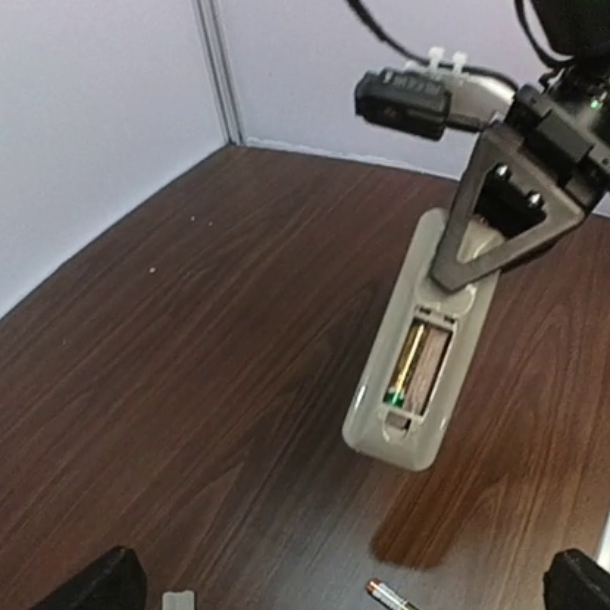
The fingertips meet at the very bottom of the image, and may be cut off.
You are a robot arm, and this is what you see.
- left-right and up-down from the gripper's centerline to the slim gold cylindrical battery at (381,591): right by 0.024 metres, then down by 0.186 metres
- fingertips to the slim gold cylindrical battery at (381,591) along approach axis: 0.129 metres
